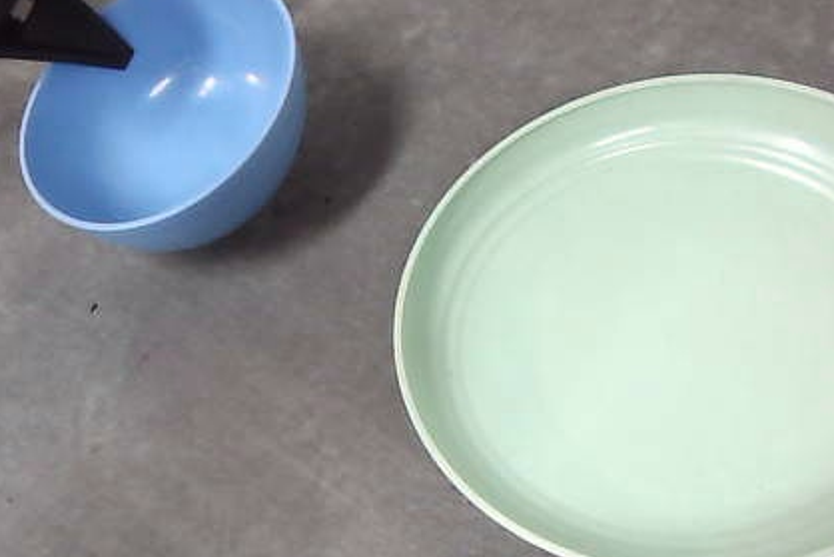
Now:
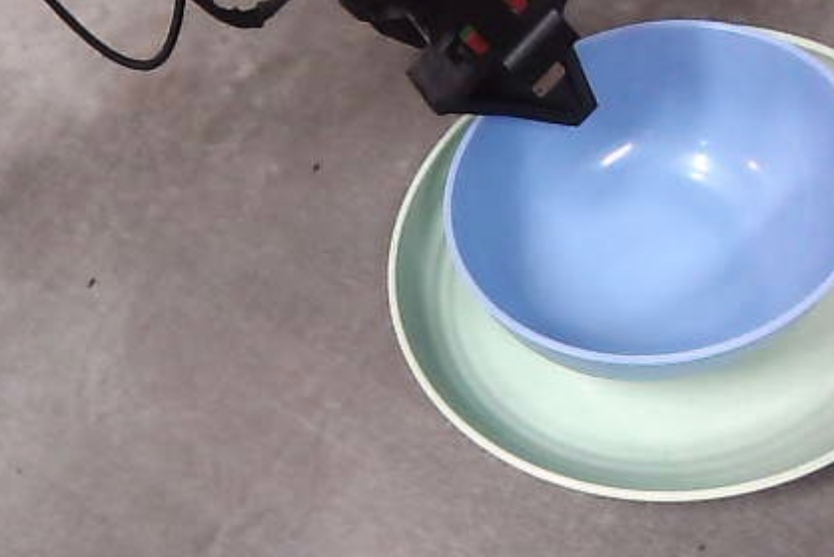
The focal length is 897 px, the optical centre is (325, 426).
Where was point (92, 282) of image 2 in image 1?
[95, 307]
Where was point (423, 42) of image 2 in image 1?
moved
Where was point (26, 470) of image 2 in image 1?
[17, 499]
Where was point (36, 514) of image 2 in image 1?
[25, 546]
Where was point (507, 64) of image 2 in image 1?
moved
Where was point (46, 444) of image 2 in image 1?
[39, 473]
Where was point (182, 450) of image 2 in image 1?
[175, 489]
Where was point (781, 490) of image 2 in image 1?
out of view
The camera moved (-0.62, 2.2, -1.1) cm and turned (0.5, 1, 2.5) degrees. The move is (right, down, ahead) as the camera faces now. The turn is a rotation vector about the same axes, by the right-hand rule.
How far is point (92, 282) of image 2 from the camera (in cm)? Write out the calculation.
In image 1: (95, 307)
Lens distortion: small
With the camera's turn undone = (95, 307) rotated by (-0.5, -1, -2.5) degrees = (74, 325)
Disparity in y = 325 − 282 = 43 px
Pixels from centre = 325 − 426 = -101 px
Depth = (focal length × move down − pixels from centre × move ahead) / disparity = (897 × 2.2 − (-101) × (-1.1)) / 43 = (1973.4 − 111.1) / 43 = 1862.3 / 43 = 43.3 cm
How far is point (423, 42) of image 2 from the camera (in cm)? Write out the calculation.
In image 1: it moved, so can't triangulate
Depth by eye ≈ 31.2 cm
